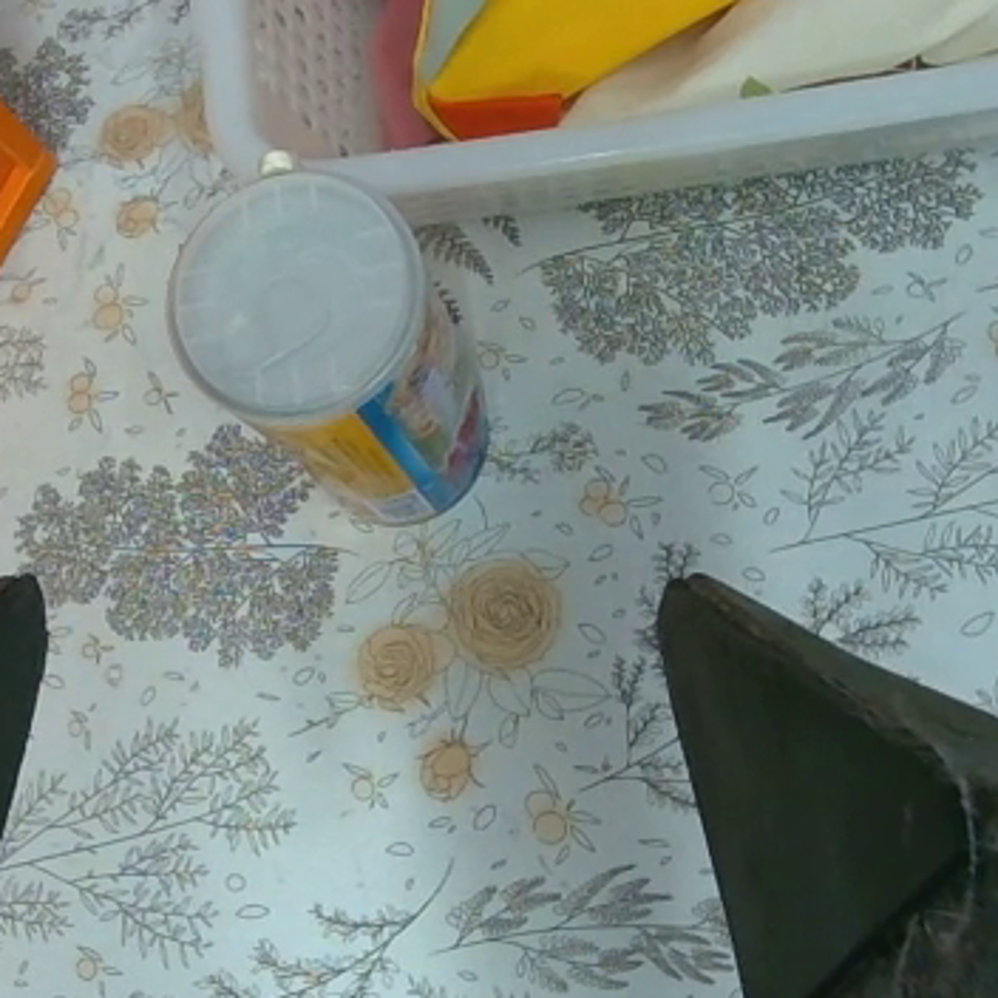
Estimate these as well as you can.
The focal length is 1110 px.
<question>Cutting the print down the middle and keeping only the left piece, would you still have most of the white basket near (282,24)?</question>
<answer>yes</answer>
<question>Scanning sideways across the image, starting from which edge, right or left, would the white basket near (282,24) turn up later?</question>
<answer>right</answer>
